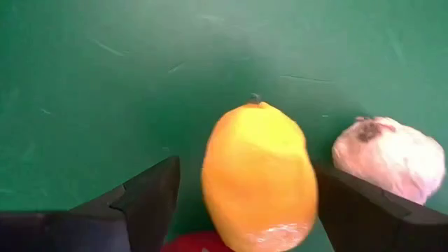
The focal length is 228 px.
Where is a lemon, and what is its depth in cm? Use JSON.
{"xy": [259, 178], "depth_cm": 8.0}
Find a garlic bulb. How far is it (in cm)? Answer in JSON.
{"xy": [389, 157], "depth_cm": 8.6}
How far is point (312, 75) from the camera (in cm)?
11.3
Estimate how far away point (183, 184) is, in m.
0.129
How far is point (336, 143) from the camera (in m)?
0.105
